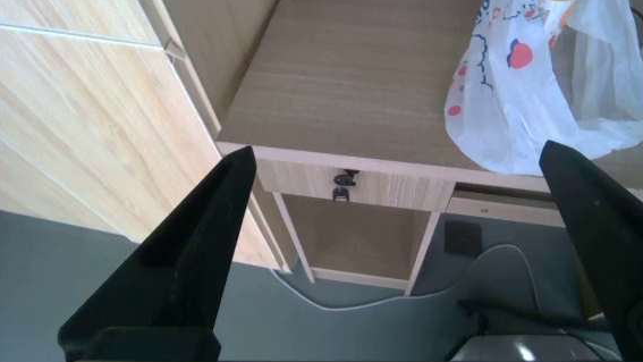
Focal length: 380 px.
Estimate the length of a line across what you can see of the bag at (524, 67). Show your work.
Physical span ~ 24.7 cm
Opposite edges: (450, 86), (636, 39)
Span in the image = sqrt((636 - 450)**2 + (86 - 39)**2) = 192 px
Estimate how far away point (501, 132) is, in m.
0.419
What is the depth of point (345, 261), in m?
1.032
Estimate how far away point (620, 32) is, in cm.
49.4
